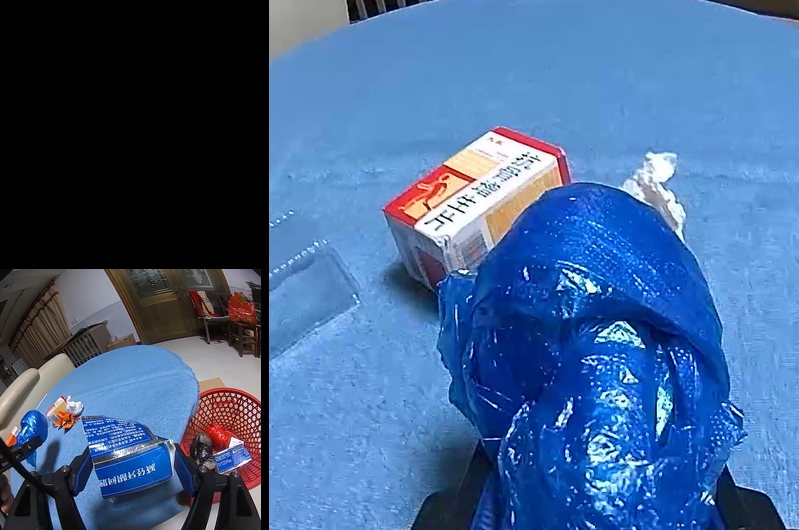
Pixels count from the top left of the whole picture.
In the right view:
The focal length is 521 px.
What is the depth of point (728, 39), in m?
0.456
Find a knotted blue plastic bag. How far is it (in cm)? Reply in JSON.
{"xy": [593, 411], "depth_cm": 8.7}
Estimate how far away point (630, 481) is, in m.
0.083
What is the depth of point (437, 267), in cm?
22.3
